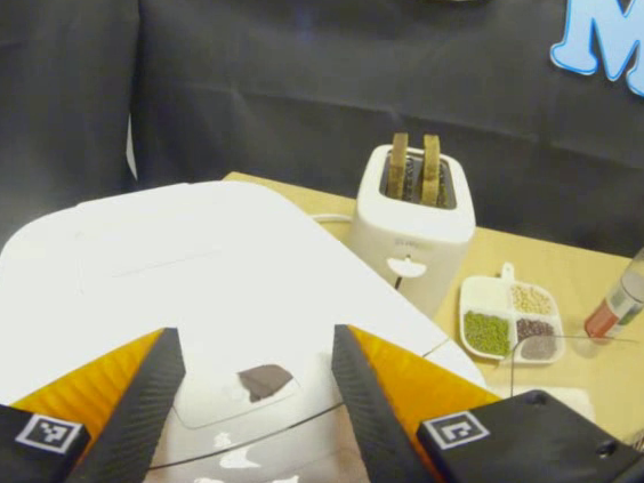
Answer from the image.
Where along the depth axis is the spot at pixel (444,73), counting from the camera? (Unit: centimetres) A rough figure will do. 53 cm
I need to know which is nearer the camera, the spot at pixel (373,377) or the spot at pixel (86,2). the spot at pixel (373,377)
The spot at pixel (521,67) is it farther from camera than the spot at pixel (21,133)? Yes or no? yes
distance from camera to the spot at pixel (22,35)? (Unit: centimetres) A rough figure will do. 34 cm
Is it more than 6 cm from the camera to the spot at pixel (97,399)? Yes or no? yes
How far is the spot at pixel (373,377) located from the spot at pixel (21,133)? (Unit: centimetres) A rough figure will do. 65 cm
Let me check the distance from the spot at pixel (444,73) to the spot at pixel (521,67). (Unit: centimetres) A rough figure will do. 15 cm
